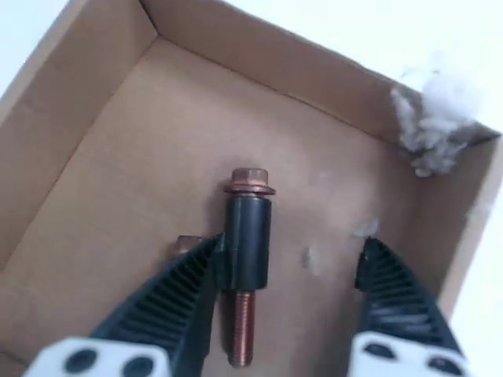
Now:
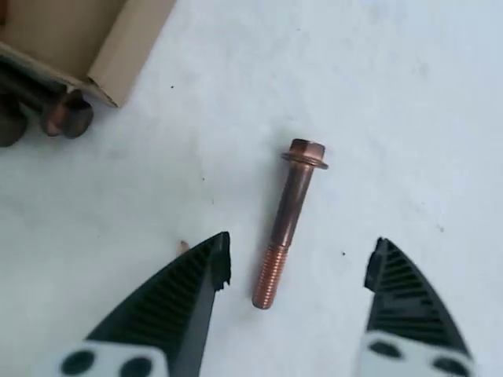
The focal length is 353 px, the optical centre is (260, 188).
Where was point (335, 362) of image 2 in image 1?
out of view
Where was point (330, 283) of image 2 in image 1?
out of view
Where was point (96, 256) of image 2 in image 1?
out of view
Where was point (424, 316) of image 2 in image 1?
on the gripper
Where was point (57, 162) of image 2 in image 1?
out of view
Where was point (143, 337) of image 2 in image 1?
on the gripper
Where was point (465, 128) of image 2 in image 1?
out of view
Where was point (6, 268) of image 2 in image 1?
out of view
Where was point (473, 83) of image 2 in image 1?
out of view
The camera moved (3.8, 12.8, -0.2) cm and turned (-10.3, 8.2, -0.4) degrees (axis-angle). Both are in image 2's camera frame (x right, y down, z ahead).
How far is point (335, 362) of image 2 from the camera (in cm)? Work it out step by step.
Match in image 1: out of view, so can't triangulate
Depth by eye ≈ 16.6 cm
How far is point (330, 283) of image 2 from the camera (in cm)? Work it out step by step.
Match in image 1: out of view, so can't triangulate
Depth by eye ≈ 16.5 cm
